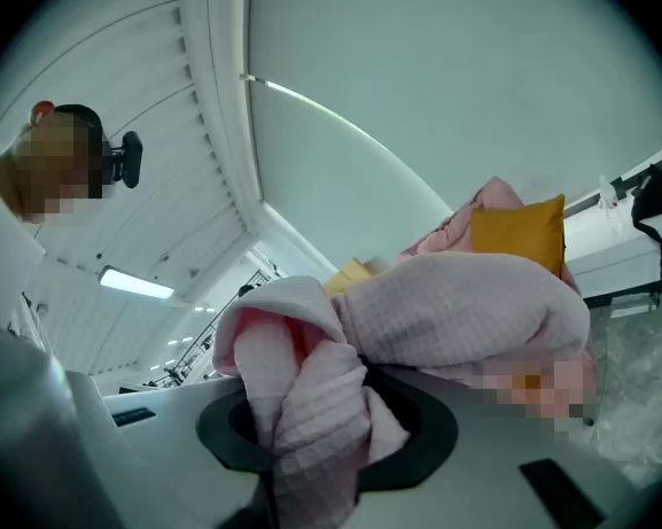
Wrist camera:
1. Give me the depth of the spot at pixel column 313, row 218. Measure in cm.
It's roughly 203.0 centimetres from the lens.
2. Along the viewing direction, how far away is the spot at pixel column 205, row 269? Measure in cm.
I'd estimate 284.7 centimetres.
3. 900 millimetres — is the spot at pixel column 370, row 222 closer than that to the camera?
No
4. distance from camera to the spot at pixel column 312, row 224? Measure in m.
Looks like 2.138 metres.
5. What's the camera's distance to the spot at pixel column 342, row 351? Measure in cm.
Looks like 7.9 centimetres.
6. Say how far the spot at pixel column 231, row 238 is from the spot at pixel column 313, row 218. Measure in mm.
Close to 1922 millimetres.
